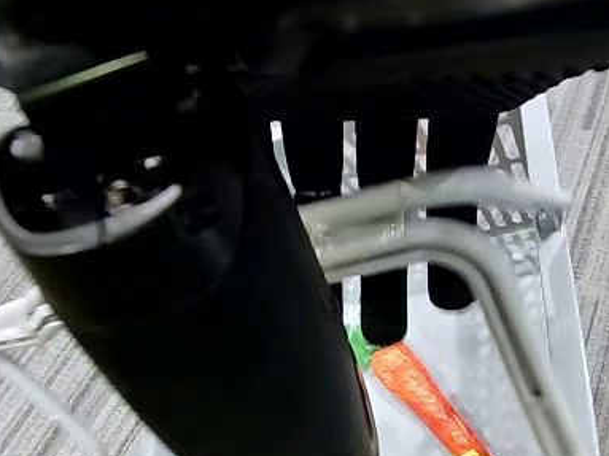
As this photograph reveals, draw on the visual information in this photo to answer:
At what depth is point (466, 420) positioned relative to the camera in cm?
35.7

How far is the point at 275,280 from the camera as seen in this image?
2.22 inches

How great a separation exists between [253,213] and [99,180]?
0.70 inches

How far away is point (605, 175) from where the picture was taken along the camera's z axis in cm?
71.8

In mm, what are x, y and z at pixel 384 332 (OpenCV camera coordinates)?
(24, 32, 143)

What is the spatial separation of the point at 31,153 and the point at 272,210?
0.027 meters

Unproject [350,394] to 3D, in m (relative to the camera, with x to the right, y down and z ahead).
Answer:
(0.007, 0.027, 0.074)

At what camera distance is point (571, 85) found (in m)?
0.851

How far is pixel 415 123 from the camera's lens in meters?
0.101

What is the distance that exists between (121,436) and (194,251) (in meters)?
0.767

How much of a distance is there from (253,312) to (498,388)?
0.378m

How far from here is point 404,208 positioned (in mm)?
109

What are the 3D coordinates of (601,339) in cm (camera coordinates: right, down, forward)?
(38.1, 14.2, 57.4)

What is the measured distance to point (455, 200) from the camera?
0.342ft

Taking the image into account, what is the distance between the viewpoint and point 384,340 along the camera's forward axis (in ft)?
0.500

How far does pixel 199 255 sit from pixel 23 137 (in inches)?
1.00

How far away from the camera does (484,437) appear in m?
0.349

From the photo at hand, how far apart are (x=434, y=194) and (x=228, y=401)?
0.064 m
